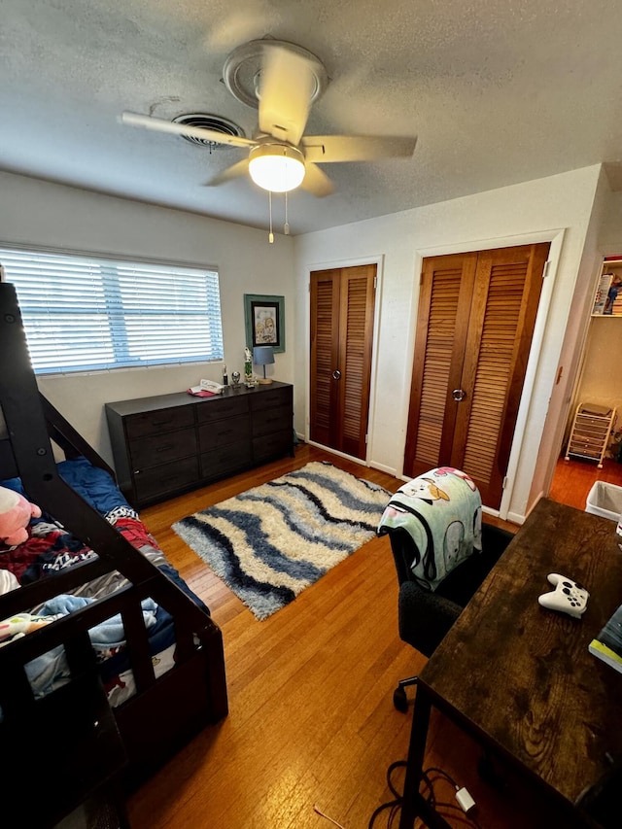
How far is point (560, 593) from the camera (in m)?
0.982
